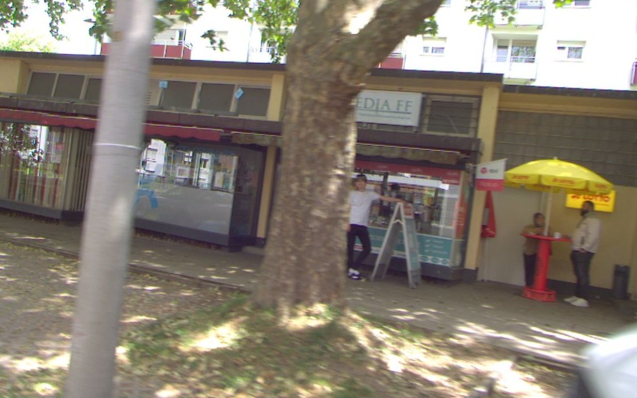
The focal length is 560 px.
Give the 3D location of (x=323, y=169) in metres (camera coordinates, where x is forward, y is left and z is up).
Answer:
(5.30, -0.04, 0.26)

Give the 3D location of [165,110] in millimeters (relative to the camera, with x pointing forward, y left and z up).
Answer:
(12547, 3432, 1913)

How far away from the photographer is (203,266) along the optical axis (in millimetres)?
9651

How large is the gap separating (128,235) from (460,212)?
8.31 metres

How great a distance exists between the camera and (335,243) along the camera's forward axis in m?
5.51

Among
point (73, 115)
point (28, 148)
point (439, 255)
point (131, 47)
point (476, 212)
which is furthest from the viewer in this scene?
point (28, 148)

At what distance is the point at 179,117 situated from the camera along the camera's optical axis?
39.3 ft

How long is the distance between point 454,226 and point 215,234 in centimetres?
489

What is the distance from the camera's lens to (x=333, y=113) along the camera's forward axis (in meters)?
5.20

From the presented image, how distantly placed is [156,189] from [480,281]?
7.33 meters

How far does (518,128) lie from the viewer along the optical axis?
38.6 feet

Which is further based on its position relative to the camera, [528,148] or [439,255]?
[528,148]

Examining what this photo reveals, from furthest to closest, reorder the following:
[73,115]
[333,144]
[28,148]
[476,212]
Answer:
[28,148], [73,115], [476,212], [333,144]

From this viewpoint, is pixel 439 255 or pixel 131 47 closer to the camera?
pixel 131 47

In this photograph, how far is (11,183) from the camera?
1439 cm

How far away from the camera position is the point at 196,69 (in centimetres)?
1316

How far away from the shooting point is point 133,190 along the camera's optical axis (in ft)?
9.92

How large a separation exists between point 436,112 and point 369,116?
1.62 metres

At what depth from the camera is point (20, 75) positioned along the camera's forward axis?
1501cm

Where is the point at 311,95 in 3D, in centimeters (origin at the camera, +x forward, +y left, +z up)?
(517, 7, 90)

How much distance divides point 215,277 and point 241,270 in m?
1.00

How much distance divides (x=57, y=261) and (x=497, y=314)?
700 centimetres

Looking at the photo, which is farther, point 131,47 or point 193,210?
point 193,210
